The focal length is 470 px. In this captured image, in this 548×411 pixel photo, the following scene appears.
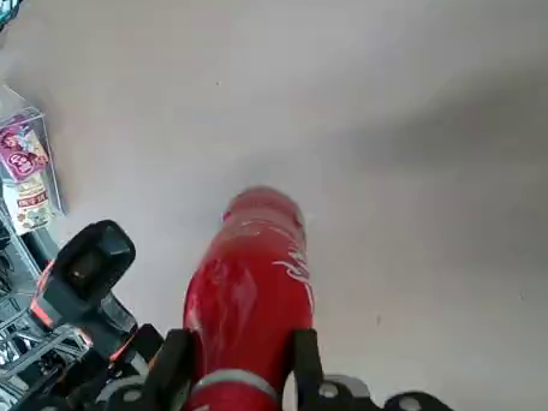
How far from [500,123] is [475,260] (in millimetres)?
159

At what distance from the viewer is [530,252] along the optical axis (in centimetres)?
46.4

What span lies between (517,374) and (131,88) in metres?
0.676

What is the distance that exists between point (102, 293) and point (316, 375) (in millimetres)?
371

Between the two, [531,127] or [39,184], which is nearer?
[531,127]

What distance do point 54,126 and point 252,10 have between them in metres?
0.654

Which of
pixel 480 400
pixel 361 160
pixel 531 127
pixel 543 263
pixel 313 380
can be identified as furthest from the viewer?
pixel 480 400

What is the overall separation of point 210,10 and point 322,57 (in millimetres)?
169

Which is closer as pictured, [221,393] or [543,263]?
[221,393]

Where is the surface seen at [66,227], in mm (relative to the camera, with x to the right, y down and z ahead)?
(-549, 58, 1228)

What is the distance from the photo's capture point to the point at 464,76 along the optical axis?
420 millimetres

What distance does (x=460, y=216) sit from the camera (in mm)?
492

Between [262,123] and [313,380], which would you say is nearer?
[313,380]

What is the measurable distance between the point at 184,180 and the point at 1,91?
62.7 cm

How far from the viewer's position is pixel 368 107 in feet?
1.633

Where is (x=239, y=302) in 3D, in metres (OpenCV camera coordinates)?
(-0.011, 0.031, 0.152)

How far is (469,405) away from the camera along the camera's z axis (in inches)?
24.15

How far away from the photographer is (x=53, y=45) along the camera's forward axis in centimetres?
84.2

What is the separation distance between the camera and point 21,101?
104.5 centimetres

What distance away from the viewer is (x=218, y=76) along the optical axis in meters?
0.615

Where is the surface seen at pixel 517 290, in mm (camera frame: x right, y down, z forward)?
(256, 89, 493)

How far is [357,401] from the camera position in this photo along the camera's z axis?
112 mm

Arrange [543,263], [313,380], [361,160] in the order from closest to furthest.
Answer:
[313,380] < [543,263] < [361,160]
